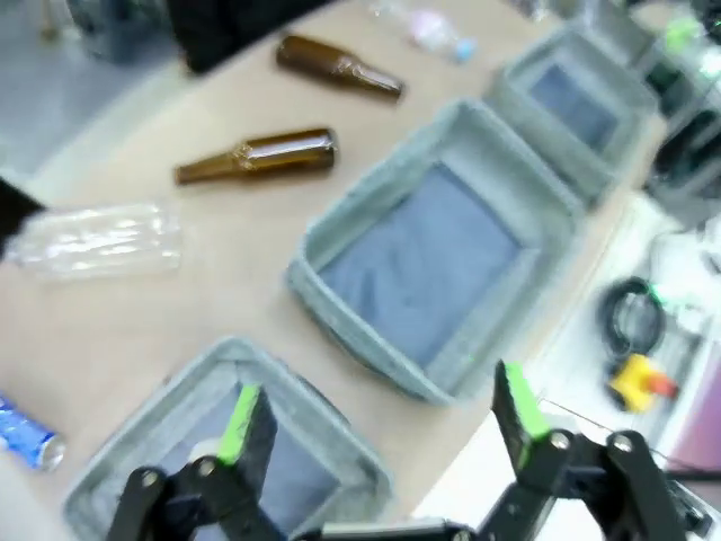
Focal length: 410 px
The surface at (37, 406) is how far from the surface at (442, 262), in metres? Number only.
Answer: 0.534
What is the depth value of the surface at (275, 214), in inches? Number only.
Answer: 19.0
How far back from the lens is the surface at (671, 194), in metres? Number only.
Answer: 1.494
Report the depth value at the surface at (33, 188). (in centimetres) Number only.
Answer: 130.5
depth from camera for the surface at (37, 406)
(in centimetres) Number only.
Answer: 36.7
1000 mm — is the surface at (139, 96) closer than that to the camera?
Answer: Nope
